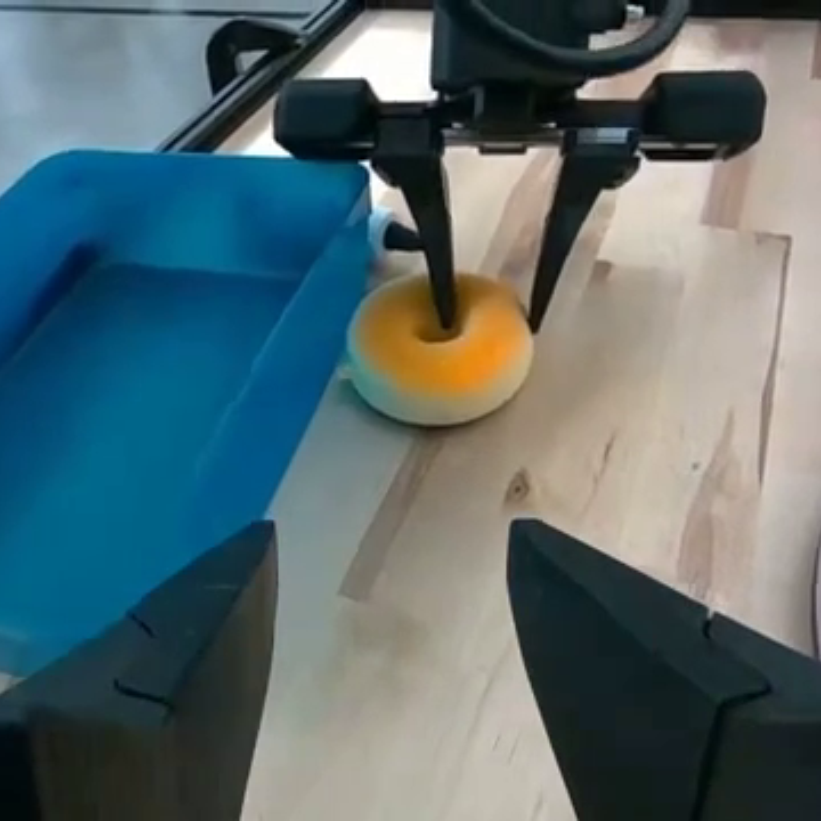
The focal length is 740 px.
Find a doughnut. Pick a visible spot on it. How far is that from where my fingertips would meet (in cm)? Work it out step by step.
Where the fingertips would meet: pixel (399, 546), depth ≈ 11.0 cm
Doughnut: pixel (432, 375), depth ≈ 30.0 cm
Forward = object depth - fingertip depth = 30.0 - 11.0 = 19.0 cm
Right of the fingertips ≈ 3.1 cm
Down from the fingertips ≈ -3.6 cm
Straight-line distance = √(forward² + right² + down²) = √(19.0² + 3.1² + (-3.6)²) = 19.6 cm
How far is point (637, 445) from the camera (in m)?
0.293
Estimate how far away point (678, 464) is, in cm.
28.4
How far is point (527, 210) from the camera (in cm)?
41.3
